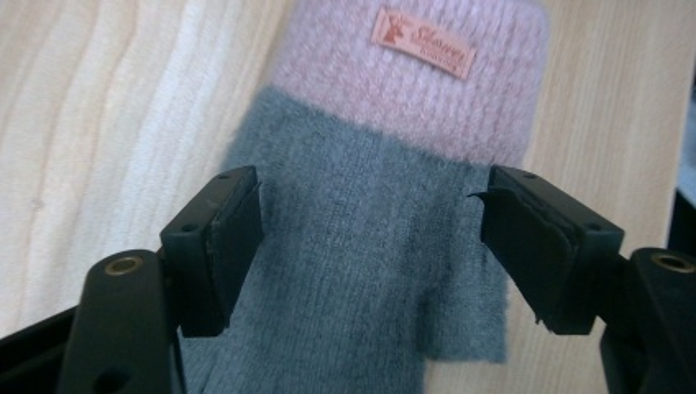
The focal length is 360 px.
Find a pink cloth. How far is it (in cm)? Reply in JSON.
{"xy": [457, 119], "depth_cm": 10.8}
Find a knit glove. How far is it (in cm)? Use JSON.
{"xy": [389, 110], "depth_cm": 10.6}
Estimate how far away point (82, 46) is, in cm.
13.1
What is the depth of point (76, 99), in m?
0.128
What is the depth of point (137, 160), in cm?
12.7
